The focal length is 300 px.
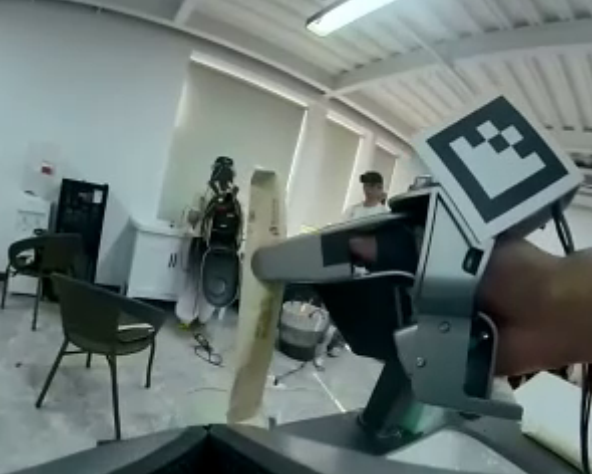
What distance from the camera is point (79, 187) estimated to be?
1.941m

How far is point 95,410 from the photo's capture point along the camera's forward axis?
3.377 feet

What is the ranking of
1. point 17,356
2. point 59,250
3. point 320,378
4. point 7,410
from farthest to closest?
point 320,378
point 59,250
point 17,356
point 7,410

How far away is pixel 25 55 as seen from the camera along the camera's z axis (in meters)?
1.770

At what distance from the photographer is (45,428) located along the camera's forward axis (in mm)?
788

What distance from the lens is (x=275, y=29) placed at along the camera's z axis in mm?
2773

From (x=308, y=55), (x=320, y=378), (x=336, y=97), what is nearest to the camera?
(x=320, y=378)

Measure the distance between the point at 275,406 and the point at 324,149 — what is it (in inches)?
126.37

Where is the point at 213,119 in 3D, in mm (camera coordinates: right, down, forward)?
(-808, -1260, 3074)

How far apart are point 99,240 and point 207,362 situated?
1340 mm

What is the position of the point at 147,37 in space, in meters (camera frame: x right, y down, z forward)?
(-1.264, -1.974, 2.446)

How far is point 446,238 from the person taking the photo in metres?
0.150

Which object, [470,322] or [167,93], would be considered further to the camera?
[167,93]

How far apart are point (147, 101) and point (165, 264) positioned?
1571 mm

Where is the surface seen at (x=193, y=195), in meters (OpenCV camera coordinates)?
(-1.036, -0.450, 3.035)

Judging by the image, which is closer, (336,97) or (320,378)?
(320,378)

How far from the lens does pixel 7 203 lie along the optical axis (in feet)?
6.016

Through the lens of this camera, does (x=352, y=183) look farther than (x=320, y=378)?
Yes

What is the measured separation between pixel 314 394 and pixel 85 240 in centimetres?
211.1

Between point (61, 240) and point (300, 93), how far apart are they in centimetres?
307.1

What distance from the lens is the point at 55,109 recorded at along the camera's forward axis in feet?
6.616

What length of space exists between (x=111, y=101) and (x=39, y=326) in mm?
2065

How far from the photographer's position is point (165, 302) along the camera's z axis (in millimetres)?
2658
